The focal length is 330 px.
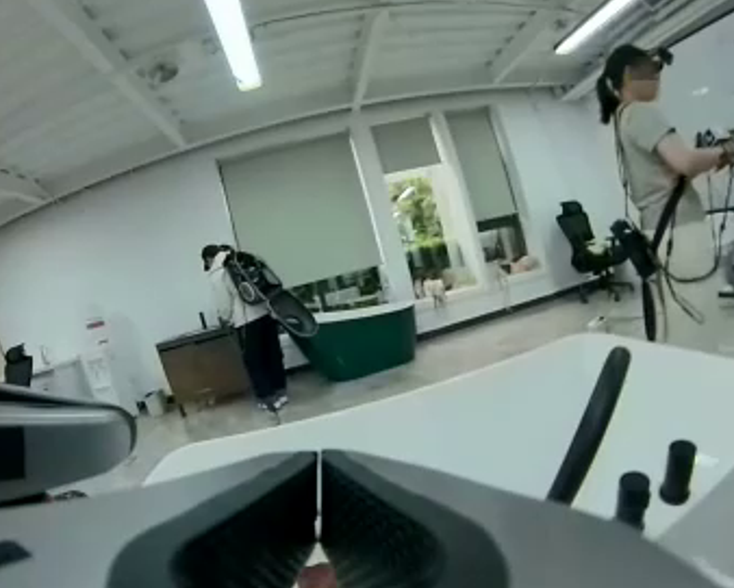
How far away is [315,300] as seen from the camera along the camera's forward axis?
140.30 inches

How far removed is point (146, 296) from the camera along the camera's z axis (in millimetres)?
3066

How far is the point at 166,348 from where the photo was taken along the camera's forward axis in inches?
103.23

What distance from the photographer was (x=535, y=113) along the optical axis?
368.3 centimetres

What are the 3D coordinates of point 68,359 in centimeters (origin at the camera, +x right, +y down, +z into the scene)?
(-345.6, 80.3, 289.3)

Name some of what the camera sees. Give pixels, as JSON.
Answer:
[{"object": "red cloth", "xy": [315, 580]}]

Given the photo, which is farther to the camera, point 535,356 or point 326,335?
point 326,335

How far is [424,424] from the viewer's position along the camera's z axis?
94.4 centimetres

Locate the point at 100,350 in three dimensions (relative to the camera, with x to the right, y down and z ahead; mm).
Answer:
(-2619, 588, 2619)

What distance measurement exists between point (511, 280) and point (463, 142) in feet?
5.681

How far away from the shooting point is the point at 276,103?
3.007 m

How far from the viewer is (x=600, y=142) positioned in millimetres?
3766

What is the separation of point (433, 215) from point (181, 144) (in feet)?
9.438

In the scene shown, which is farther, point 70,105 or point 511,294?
point 511,294

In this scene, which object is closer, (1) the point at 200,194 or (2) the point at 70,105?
(2) the point at 70,105

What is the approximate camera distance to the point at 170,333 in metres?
3.134

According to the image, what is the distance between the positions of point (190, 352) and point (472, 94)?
424.7cm

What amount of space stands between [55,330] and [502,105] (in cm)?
609.4
